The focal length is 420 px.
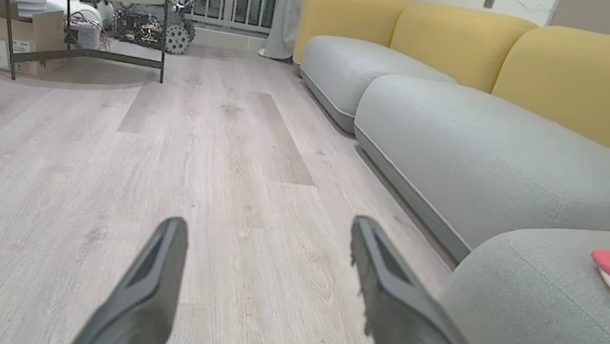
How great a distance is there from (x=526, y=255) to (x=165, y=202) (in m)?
0.91

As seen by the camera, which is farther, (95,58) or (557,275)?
(95,58)

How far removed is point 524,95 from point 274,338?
1535 mm

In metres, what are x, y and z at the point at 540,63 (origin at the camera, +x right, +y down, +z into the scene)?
(0.954, -0.443, 1.727)

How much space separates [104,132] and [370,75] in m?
1.16

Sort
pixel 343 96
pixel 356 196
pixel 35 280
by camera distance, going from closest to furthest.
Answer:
1. pixel 35 280
2. pixel 356 196
3. pixel 343 96

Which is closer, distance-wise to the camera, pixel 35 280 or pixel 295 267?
pixel 35 280

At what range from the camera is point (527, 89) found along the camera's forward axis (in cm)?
176.7

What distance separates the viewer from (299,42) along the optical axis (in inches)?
121.44

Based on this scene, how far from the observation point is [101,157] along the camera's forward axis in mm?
1337

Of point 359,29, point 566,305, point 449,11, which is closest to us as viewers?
point 566,305

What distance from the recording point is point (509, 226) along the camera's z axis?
37.37 inches

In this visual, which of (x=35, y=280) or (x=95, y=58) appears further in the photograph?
(x=95, y=58)

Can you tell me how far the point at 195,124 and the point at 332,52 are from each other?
0.98 metres

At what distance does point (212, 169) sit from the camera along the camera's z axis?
142.8 cm

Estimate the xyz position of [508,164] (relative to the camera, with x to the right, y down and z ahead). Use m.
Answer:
(0.490, -0.018, 1.027)

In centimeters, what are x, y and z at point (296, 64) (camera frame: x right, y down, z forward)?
(-7.5, -86.2, 333.6)

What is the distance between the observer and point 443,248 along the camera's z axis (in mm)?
1251

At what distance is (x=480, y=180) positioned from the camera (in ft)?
3.54

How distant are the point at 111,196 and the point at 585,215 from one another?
3.797 ft

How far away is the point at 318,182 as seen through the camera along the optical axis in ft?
4.93

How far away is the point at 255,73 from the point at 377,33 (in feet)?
2.98

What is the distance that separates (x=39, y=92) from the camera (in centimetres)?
175.7
